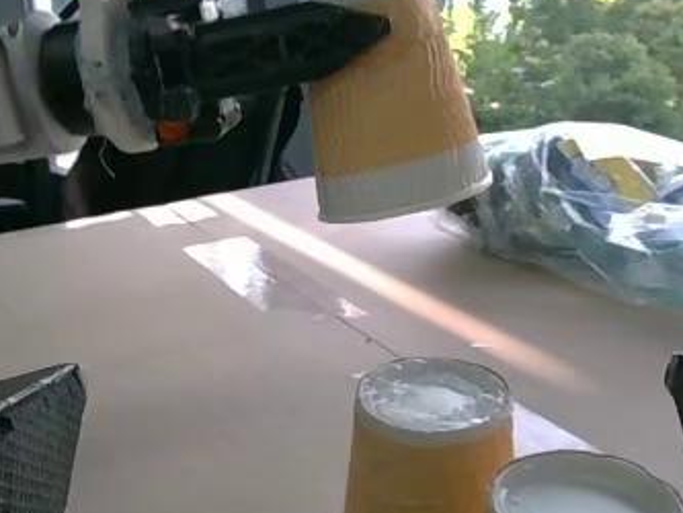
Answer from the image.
Prompt: How far is pixel (643, 499) from me, looking through this camera? Report lengths in millimeters. Digits only.
Response: 219

Prompt: Quick one: pixel (269, 431) nearer the lens than pixel (89, 33)? (Y/N)
Response: N.

Prompt: Is distance camera to pixel (546, 427) smaller than 900mm? (Y/N)
Response: Y.

Prompt: Which one is more in the foreground, pixel (524, 485) or pixel (458, 144)?
Response: pixel (524, 485)

